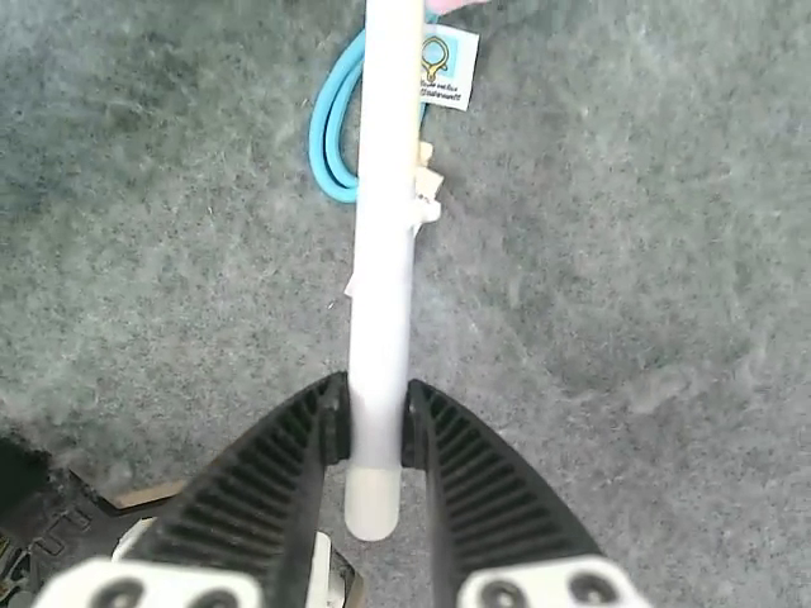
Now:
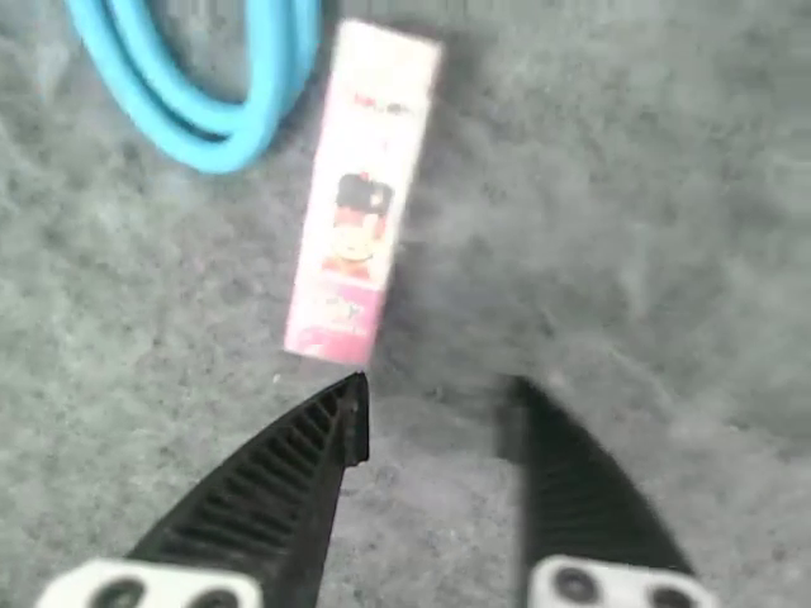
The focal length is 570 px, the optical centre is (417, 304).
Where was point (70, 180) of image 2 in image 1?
[269, 182]
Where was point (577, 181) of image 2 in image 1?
[496, 245]
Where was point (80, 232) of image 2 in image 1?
[261, 207]
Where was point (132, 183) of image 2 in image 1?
[299, 191]
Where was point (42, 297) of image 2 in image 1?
[227, 234]
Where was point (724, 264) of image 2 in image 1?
[552, 299]
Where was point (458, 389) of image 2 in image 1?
[420, 334]
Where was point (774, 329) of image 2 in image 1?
[571, 337]
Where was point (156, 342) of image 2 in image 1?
[275, 271]
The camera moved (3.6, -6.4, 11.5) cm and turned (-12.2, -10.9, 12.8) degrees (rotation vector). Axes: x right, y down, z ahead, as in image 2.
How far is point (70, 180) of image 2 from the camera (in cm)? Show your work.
In image 1: (269, 182)
Lens distortion: small
Without the rotation = (269, 182) rotated by (12.2, 10.9, -12.8) degrees = (337, 81)
Disparity in x = 337 - 70 = 267 px
Pixels from centre = 337 - 417 = -80 px
Depth = (focal length * move right - pixels from centre * move ahead) / disparity = (570 * 3.6 - (-80) * 11.5) / 267 = (2052 - (-920)) / 267 = 2972 / 267 = 11.1 cm
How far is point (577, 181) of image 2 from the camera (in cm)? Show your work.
In image 1: (496, 245)
Lens distortion: small
Without the rotation = (496, 245) rotated by (12.2, 10.9, -12.8) degrees = (586, 82)
Disparity in y = 82 - 181 = -99 px
Pixels from centre = 82 - 304 = -222 px
Depth = (focal length * move down - pixels from centre * move ahead) / disparity = (570 * (-6.4) - (-222) * 11.5) / (-99) = (-3648 - (-2553)) / (-99) = -1095 / (-99) = 11.1 cm
